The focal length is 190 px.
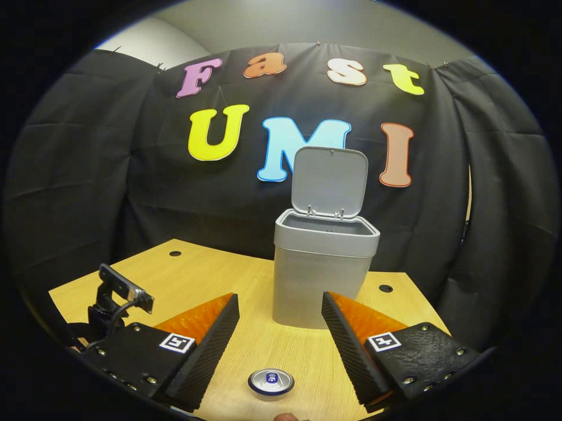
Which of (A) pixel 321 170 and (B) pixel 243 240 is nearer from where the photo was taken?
(A) pixel 321 170

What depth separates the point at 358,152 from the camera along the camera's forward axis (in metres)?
0.417

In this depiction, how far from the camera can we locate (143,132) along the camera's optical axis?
0.768m

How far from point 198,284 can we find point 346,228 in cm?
47.9

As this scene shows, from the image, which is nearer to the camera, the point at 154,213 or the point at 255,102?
the point at 255,102

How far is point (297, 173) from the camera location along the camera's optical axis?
472mm

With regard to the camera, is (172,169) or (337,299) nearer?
(337,299)

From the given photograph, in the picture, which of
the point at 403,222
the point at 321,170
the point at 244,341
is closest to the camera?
the point at 244,341

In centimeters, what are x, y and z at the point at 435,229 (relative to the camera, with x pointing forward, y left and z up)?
(60.8, -68.4, -8.8)

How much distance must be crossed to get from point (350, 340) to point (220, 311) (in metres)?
0.090

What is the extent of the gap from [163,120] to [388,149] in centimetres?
110.7

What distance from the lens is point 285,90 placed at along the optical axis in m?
0.648

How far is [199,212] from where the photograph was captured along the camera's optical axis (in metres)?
0.794

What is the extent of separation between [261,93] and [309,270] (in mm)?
806

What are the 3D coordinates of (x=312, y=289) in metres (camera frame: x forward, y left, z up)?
(0.334, -0.064, -0.178)

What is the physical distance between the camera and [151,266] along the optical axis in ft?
1.742

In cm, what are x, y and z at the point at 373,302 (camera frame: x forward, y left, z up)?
(44.8, -28.3, -31.5)

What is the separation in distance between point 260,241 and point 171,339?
2.340 ft

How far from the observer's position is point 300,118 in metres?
0.654

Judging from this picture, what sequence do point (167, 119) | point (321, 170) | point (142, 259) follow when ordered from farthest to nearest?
point (167, 119), point (142, 259), point (321, 170)

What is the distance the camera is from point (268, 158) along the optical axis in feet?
2.262

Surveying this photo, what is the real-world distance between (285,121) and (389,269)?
0.842 m

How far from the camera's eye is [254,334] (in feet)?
1.075
